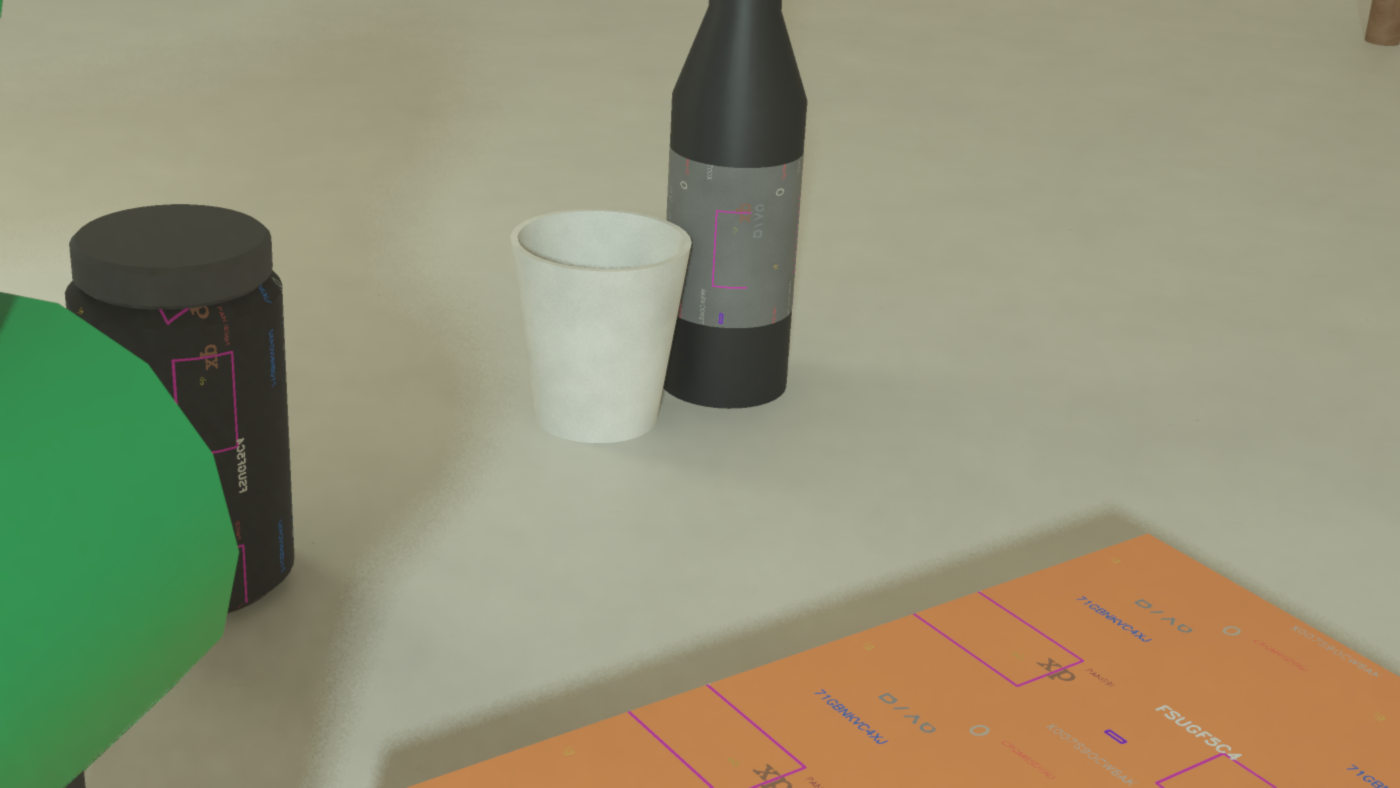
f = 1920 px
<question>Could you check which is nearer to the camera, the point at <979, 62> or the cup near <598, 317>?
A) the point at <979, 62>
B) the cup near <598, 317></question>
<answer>B</answer>
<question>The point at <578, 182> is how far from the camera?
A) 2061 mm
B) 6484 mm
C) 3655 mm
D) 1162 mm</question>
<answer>D</answer>
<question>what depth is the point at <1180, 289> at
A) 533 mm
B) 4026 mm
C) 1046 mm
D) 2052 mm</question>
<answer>C</answer>
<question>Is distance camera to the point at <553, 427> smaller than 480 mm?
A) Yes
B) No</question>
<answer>B</answer>
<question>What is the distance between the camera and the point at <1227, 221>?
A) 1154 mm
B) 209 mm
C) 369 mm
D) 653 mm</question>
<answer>A</answer>
